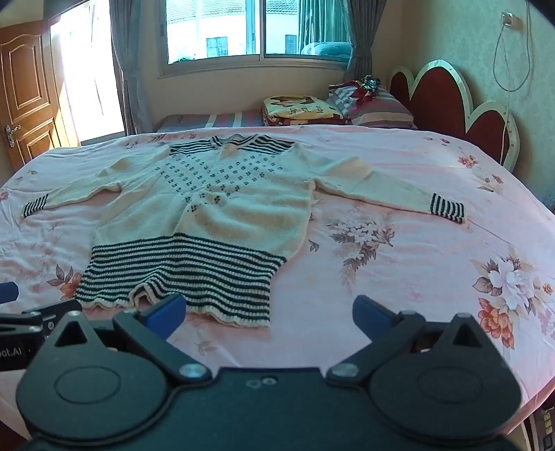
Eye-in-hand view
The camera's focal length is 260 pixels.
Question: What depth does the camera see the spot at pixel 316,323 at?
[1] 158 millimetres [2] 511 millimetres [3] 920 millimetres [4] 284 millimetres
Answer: 4

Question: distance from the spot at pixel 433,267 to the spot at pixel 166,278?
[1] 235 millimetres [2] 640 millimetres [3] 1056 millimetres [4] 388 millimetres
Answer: 4

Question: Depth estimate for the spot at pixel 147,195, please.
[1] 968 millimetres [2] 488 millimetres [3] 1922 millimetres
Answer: 2

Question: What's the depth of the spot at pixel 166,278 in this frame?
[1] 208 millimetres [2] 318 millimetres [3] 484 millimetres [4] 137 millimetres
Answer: 2

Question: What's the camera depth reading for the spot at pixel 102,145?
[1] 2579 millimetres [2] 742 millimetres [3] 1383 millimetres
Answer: 2

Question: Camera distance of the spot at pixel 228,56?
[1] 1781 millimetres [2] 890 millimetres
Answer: 1

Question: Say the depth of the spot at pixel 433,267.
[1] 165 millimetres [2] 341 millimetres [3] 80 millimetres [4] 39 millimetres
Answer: 2

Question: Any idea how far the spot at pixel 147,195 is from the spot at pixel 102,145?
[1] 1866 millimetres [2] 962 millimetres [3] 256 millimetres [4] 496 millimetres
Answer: 4

